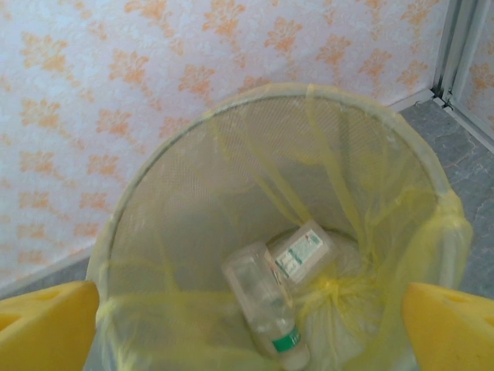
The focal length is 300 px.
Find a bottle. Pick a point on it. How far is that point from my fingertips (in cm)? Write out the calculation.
Where the fingertips would meet: pixel (251, 296), depth ≈ 9.3 cm
Bottle: pixel (251, 272), depth ≈ 43.2 cm
Forward = object depth − fingertip depth = 43.2 − 9.3 = 33.9 cm
Right of the fingertips ≈ 0.1 cm
Down from the fingertips ≈ 9.3 cm
Total distance = √(forward² + right² + down²) = √(33.9² + 0.1² + 9.3²) = 35.2 cm
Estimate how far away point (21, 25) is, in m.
0.336
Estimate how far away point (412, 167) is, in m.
0.210
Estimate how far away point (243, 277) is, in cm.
43.0
